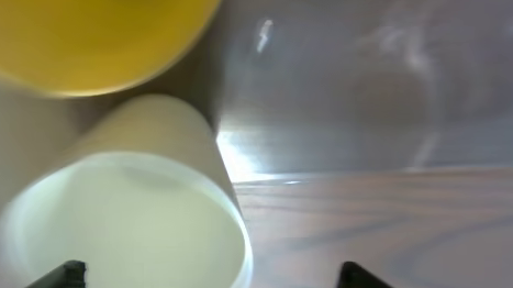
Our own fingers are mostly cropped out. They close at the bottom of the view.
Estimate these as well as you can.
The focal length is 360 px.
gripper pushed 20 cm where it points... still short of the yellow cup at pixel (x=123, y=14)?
Nope
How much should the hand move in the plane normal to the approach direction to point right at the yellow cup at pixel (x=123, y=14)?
37 mm left and 58 mm up
